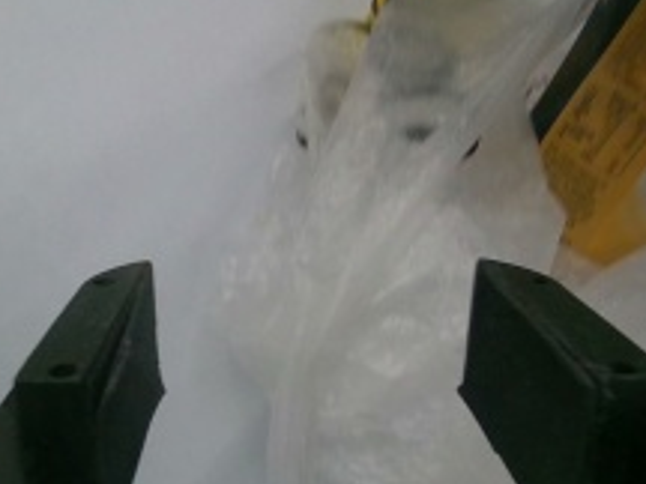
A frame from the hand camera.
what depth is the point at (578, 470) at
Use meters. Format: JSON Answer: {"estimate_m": 0.074}
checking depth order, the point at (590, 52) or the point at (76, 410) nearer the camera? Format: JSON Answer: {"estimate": "point at (76, 410)"}
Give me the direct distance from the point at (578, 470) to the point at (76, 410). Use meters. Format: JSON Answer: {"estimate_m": 0.056}
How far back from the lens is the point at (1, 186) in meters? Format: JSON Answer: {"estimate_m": 0.197}
